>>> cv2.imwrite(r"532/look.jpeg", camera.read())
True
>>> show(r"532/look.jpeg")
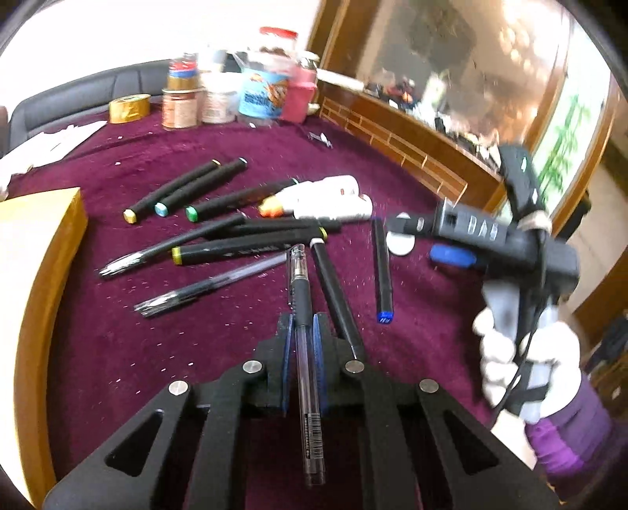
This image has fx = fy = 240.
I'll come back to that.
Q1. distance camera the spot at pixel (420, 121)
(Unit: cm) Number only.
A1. 79.9

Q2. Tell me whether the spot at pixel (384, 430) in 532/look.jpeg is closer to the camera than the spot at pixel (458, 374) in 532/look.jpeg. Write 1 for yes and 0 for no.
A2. 1

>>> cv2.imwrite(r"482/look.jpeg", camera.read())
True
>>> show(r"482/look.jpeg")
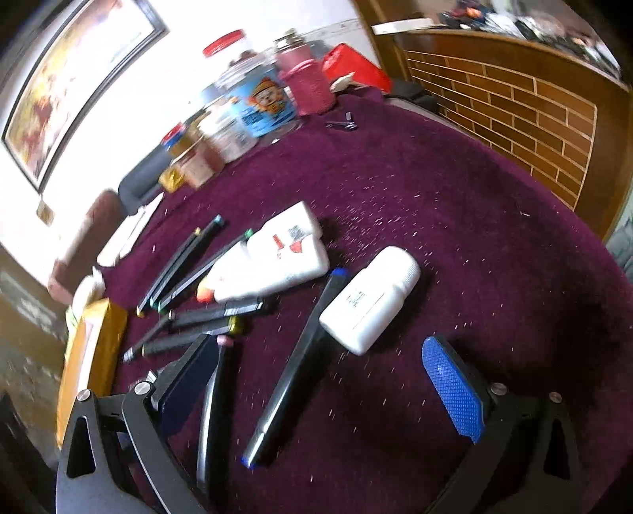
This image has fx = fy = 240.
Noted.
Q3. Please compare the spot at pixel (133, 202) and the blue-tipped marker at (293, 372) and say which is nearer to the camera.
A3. blue-tipped marker at (293, 372)

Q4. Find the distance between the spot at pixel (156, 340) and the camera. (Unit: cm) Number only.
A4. 20.4

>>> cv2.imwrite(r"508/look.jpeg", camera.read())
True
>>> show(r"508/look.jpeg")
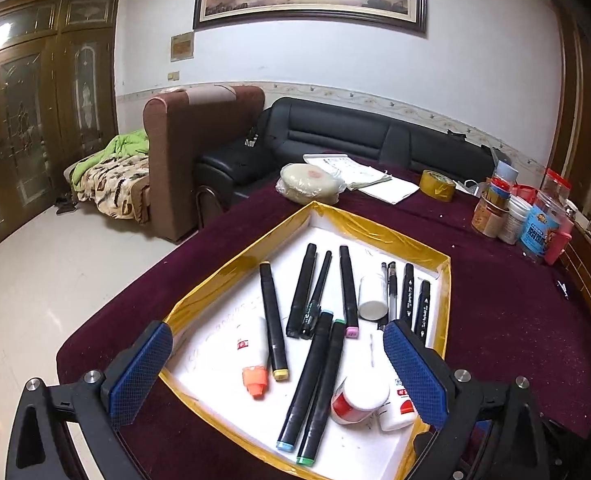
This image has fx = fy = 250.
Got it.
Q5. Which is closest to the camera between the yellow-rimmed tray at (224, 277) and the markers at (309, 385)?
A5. markers

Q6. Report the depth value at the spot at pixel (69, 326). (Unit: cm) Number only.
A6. 83.3

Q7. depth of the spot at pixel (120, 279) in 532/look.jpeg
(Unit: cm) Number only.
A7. 15.7

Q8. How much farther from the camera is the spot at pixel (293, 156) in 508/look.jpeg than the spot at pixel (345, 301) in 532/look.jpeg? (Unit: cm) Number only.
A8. 133.5

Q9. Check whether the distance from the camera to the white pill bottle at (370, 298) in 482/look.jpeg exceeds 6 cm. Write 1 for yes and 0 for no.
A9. 1

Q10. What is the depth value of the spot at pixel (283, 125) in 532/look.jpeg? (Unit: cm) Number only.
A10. 48.1

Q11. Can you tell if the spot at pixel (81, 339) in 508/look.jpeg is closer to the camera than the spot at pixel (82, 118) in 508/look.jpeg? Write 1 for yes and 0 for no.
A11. 1

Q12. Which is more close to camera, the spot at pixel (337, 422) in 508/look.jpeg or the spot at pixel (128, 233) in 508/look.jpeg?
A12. spot at pixel (337, 422) in 508/look.jpeg

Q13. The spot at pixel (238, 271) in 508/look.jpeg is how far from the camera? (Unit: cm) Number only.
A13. 26.6

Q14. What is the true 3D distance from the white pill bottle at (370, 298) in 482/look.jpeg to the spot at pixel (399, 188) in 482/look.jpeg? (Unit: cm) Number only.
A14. 12.6

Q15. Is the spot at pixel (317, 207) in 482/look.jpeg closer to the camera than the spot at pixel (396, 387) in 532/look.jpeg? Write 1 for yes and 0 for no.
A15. 0

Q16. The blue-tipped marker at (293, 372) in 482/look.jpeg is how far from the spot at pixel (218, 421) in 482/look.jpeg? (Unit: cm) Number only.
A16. 7.7

